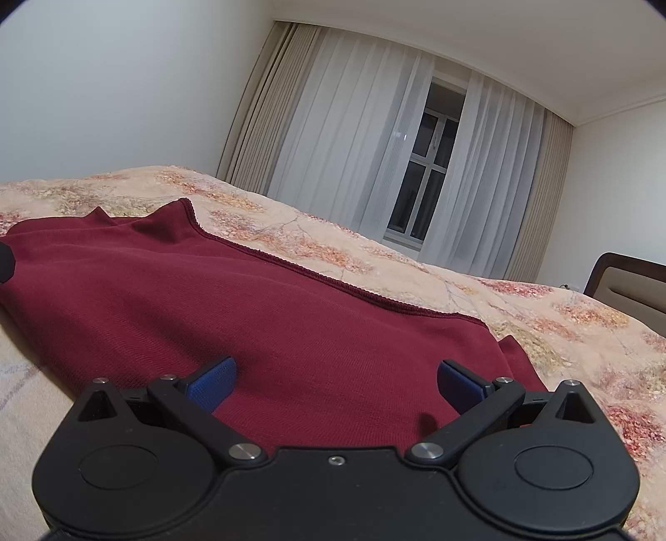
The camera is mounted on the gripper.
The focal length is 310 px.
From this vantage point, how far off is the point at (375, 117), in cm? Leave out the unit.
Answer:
250.9
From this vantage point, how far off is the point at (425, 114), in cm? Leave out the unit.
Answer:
306.2
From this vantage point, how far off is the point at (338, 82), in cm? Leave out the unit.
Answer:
245.1
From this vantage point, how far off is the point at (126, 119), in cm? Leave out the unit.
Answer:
132.0
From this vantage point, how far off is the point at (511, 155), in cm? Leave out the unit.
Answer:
246.1
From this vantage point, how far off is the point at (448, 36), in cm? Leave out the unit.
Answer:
191.7
